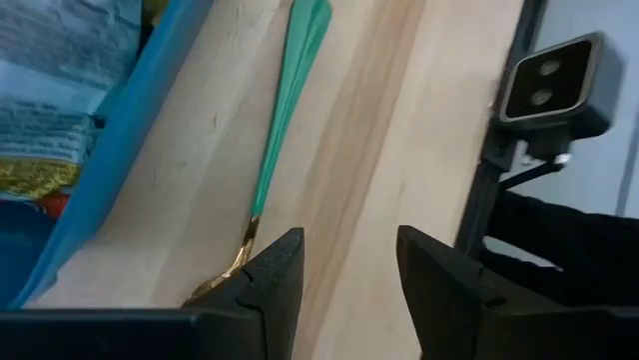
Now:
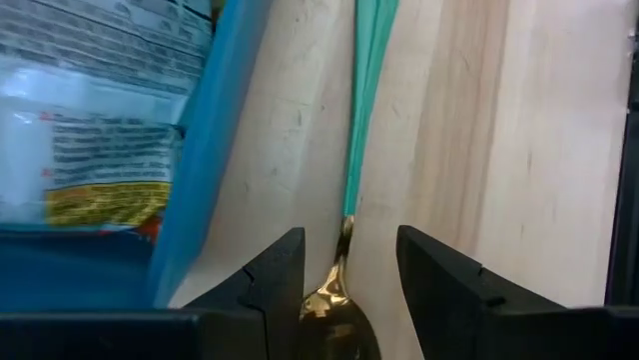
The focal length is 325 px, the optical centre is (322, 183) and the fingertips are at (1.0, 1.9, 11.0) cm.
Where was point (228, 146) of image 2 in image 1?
[142, 136]
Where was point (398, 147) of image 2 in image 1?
[298, 158]
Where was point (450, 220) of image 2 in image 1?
[332, 225]
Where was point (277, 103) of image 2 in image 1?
[196, 105]
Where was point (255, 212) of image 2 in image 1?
[159, 198]
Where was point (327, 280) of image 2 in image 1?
[233, 266]
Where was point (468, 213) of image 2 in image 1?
[347, 221]
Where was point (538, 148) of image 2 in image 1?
[408, 177]
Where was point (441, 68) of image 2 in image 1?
[346, 100]
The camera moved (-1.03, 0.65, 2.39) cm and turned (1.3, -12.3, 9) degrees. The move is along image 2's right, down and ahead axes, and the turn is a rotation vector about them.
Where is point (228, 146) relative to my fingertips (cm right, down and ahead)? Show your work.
Match in image 1: (142, 136)
Lens distortion: small
Corrected for the turn = (142, 136) rotated by (-1.3, 12.3, -9) degrees = (221, 168)
Shift in y = 168 - 146 = 22 px
Pixels from centre = 168 - 183 = -15 px
Depth = (focal length × move down - pixels from centre × move ahead) / shift = (325 × 0.65 - (-15) × 2.39) / 22 = (211.25 - (-35.85)) / 22 = 247.1 / 22 = 11.2 cm
Right of the camera = (x - centre x) × depth / focal length = (228 - 322) × 11.2 / 325 = -3.2 cm
Down from the camera = (y - centre y) × depth / focal length = (146 - 183) × 11.2 / 325 = -1.3 cm
From the fingertips = (right, down, depth) - fingertips = (-3.2, -1.3, 11.2) - (1.0, 1.9, 11.0) = (-4.2, -3.2, 0.2) cm
Would the fingertips close on that exact spot? no
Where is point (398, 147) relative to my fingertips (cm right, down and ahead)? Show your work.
Match in image 1: (298, 158)
Lens distortion: small
Corrected for the turn = (298, 158) rotated by (-1.3, 12.3, -9) degrees = (365, 164)
Shift in x = 365 - 398 = -33 px
Pixels from centre = 365 - 322 = 43 px
Depth = (focal length × move right - pixels from centre × move ahead) / shift = (325 × (-1.03) - 43 × 2.39) / (-33) = (-334.75 - 102.77) / (-33) = -437.52 / (-33) = 13.3 cm
Right of the camera = (x - centre x) × depth / focal length = (398 - 322) × 13.3 / 325 = 3.1 cm
Down from the camera = (y - centre y) × depth / focal length = (147 - 183) × 13.3 / 325 = -1.5 cm
From the fingertips = (right, down, depth) - fingertips = (3.1, -1.5, 13.3) - (1.0, 1.9, 11.0) = (2.1, -3.4, 2.3) cm
Would the fingertips close on that exact spot? no
